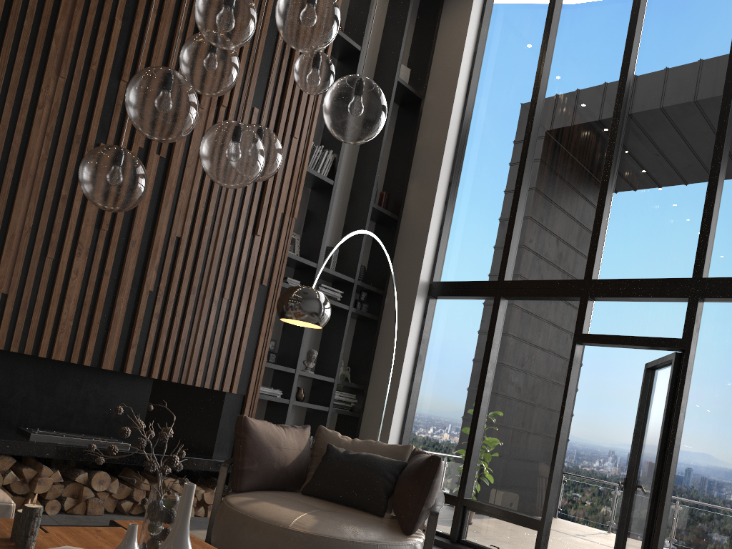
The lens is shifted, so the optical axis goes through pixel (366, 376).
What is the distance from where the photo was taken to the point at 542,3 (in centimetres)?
623

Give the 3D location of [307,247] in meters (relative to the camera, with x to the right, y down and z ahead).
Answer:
(-0.57, -1.25, 6.09)

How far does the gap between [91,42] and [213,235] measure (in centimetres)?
150

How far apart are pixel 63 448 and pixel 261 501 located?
1447 mm

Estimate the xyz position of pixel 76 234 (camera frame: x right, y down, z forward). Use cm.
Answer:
(-196, -96, 425)

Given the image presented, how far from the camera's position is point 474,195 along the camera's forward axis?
21.0ft

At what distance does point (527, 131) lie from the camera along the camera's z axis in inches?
234

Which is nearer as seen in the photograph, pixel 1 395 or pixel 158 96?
pixel 158 96

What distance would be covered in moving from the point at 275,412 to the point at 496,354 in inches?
85.1

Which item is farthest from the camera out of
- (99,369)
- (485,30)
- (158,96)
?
(485,30)

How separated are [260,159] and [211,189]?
2.85 m

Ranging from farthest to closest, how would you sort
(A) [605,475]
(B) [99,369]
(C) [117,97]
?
(A) [605,475], (B) [99,369], (C) [117,97]

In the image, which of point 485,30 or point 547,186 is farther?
point 485,30

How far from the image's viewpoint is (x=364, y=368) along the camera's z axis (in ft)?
21.7

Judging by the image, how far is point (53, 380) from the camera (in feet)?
15.3

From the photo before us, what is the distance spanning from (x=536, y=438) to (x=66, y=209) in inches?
160

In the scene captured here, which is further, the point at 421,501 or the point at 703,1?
the point at 703,1

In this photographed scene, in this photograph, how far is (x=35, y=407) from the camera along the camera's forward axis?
459cm

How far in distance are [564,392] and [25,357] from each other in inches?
165

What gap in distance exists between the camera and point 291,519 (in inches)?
138

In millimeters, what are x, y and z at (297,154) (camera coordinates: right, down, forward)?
(-603, -1937, 5468)

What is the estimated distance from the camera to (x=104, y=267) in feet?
14.4

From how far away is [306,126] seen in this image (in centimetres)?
549
